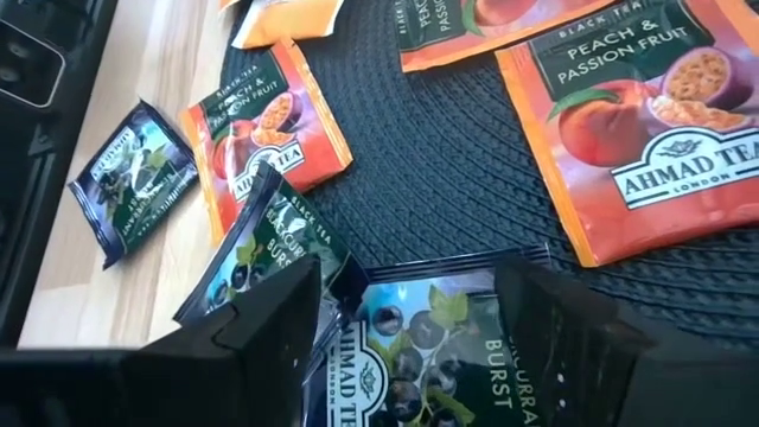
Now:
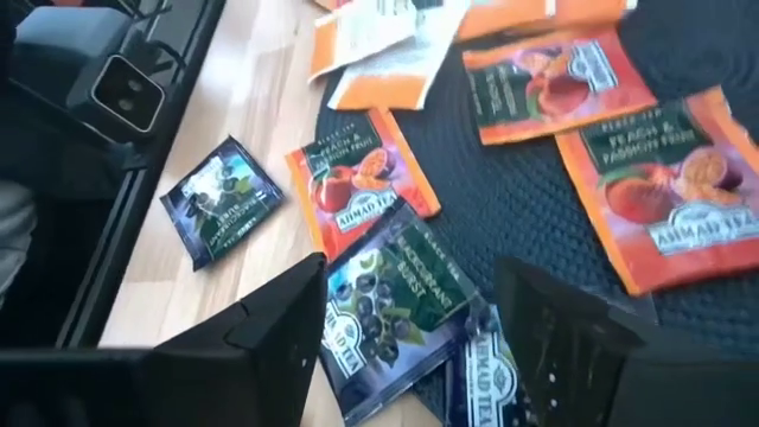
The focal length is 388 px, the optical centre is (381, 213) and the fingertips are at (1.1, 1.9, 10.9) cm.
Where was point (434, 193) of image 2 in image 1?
[346, 144]
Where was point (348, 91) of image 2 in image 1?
[255, 24]
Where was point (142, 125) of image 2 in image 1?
[39, 98]
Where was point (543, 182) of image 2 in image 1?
[484, 116]
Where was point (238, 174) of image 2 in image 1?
[151, 145]
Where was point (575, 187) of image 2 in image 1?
[520, 121]
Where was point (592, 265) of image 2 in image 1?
[542, 226]
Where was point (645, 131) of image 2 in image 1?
[617, 33]
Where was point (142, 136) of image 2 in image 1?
[42, 113]
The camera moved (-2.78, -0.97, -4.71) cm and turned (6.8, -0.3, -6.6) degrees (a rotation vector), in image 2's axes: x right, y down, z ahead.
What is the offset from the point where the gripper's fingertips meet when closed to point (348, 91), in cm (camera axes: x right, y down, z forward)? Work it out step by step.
Same point in image 1: (255, 24)
Lens distortion: small
With the camera's turn undone = (255, 24) rotated by (-6.8, 0.3, 6.6) degrees = (282, 66)
Disparity in x = 282 - 348 = -66 px
Pixels from centre = 282 - 381 = -99 px
Depth = (focal length × move right - pixels from centre × move ahead) / disparity = (388 × (-2.78) - (-99) × (-4.71)) / (-66) = (-1078.64 - 466.29) / (-66) = -1544.93 / (-66) = 23.4 cm
Right of the camera = (x - centre x) × depth / focal length = (348 - 381) × 23.4 / 388 = -2.0 cm
Down from the camera = (y - centre y) × depth / focal length = (91 - 213) × 23.4 / 388 = -7.4 cm
From the fingertips = (right, down, depth) - fingertips = (-2.0, -7.4, 23.4) - (1.1, 1.9, 10.9) = (-3.1, -9.3, 12.5) cm
Between the fingers? no
